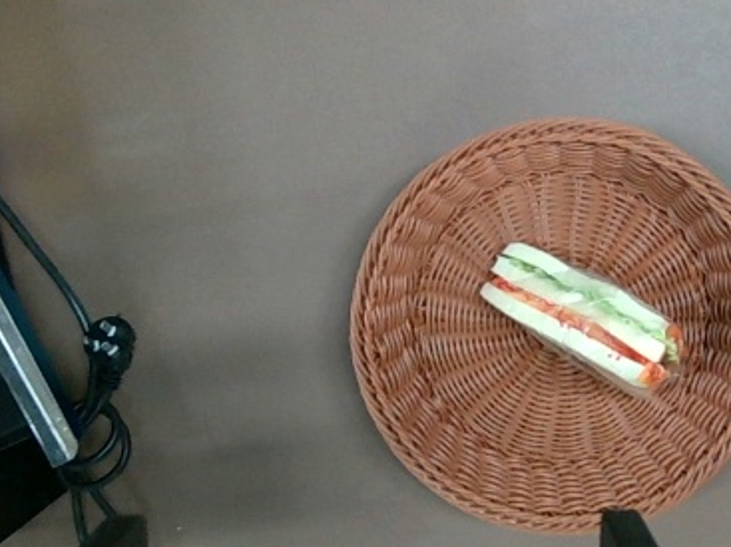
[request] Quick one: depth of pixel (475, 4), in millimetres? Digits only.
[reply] 549
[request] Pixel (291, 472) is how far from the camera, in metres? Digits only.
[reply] 0.630
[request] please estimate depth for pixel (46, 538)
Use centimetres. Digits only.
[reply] 67.9
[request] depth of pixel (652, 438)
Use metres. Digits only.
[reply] 0.552
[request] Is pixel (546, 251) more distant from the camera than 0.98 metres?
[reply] nope
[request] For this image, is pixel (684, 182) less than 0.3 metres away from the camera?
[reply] nope
